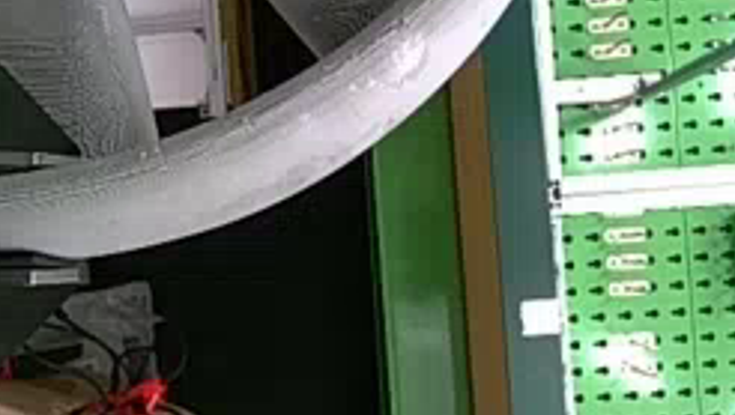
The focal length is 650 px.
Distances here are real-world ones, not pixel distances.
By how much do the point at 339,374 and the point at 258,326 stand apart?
7.41 inches

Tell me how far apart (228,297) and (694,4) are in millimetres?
1065

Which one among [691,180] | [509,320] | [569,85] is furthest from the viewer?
[569,85]

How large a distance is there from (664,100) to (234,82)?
823mm

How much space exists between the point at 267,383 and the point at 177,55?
2.281ft

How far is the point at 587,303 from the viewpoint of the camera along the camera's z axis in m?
1.228

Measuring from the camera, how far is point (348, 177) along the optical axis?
129.6 cm

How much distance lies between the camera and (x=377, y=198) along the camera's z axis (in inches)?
18.89

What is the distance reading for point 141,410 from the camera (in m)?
0.765

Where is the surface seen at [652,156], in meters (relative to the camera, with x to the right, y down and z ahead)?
(0.537, -0.095, 1.243)

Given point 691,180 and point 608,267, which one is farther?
point 608,267

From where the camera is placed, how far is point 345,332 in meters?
1.292

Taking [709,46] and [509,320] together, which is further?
[709,46]

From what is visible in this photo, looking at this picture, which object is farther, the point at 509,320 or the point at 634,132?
the point at 634,132

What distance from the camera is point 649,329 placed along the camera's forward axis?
1228mm

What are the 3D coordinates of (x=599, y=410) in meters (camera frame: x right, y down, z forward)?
(0.432, 0.382, 1.221)

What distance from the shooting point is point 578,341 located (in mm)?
1226

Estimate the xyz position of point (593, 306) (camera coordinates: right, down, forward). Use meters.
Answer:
(0.422, 0.186, 1.228)

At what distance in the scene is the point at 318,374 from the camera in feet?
4.230

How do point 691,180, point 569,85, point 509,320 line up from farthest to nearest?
point 569,85, point 691,180, point 509,320

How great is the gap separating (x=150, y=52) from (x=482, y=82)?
656 mm

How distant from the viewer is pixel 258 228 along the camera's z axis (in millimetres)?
1287

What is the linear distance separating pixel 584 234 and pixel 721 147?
0.308m
